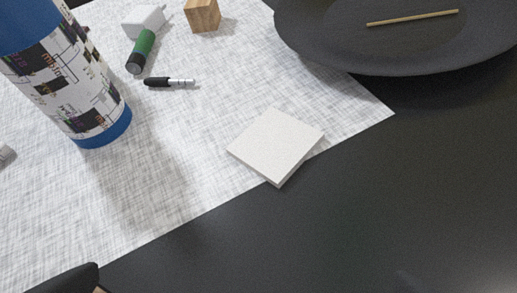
The forward distance from the fingertips along the gripper's pointing direction to the charger at (143, 20) is 30.1 cm.
The forward distance from the fingertips along the gripper's pointing direction to point (288, 105) is 18.1 cm.
The forward distance from the fingertips along the gripper's pointing direction to the driver bit is 23.4 cm.
The forward distance from the fingertips along the gripper's pointing direction to the bottle at (60, 73) is 13.6 cm.
